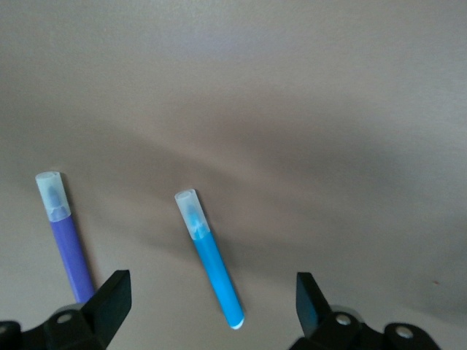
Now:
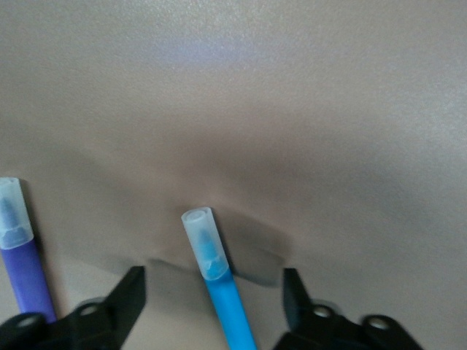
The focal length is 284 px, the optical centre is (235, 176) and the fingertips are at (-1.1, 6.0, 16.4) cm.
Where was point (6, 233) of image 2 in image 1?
[53, 211]
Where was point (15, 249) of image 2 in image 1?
[60, 222]
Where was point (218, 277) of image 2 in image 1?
[202, 237]
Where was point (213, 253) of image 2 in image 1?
[198, 221]
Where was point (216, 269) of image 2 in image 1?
[200, 232]
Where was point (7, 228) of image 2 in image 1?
[54, 207]
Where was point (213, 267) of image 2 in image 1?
[198, 230]
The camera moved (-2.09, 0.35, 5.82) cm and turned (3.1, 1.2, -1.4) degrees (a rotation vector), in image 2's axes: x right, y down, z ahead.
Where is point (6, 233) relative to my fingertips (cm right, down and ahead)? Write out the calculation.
In image 1: (53, 211)
Lens distortion: small
Corrected for the turn = (53, 211) rotated by (-3.1, -1.2, 1.4) degrees = (42, 223)
Parallax in x = 42 - 6 = 36 px
Pixels from centre = 42 - 235 = -193 px
Depth = (focal length * move right - pixels from centre * move ahead) / parallax = (284 * (-2.09) - (-193) * 5.82) / 36 = (-593.56 - (-1123.26)) / 36 = 529.7 / 36 = 14.7 cm
Right of the camera: about -12.1 cm
Down from the camera: about 3.0 cm
Offset = (right, down, depth) - fingertips = (-12.1, 3.0, 14.7) - (-1.1, 6.0, 16.4) = (-11.0, -3.0, -1.7) cm
Would closing now pinch that exact spot? no
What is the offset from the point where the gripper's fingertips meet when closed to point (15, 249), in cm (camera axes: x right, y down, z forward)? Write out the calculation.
In image 1: (60, 222)
Lens distortion: small
Corrected for the turn = (60, 222) rotated by (-3.1, -1.2, 1.4) degrees = (49, 234)
Parallax in x = 49 - 15 = 34 px
Pixels from centre = 49 - 235 = -186 px
Depth = (focal length * move right - pixels from centre * move ahead) / parallax = (284 * (-2.09) - (-186) * 5.82) / 34 = (-593.56 - (-1082.52)) / 34 = 488.96 / 34 = 14.4 cm
Right of the camera: about -11.3 cm
Down from the camera: about 3.8 cm
Offset = (right, down, depth) - fingertips = (-11.3, 3.8, 14.4) - (-1.1, 6.0, 16.4) = (-10.2, -2.2, -2.0) cm
Would closing now pinch that exact spot? no
